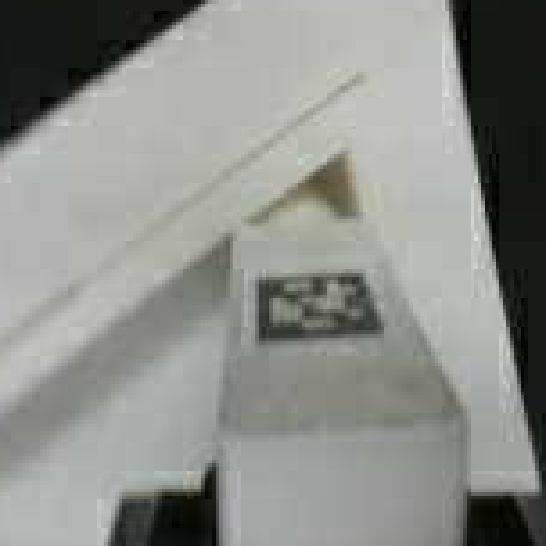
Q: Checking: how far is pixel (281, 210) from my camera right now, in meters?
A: 0.137 m
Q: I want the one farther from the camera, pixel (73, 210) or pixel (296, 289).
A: pixel (73, 210)
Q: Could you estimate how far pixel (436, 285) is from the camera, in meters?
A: 0.134 m
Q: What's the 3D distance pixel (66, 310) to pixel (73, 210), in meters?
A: 0.013 m
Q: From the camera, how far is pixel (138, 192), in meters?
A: 0.129 m
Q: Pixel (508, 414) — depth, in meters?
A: 0.139 m
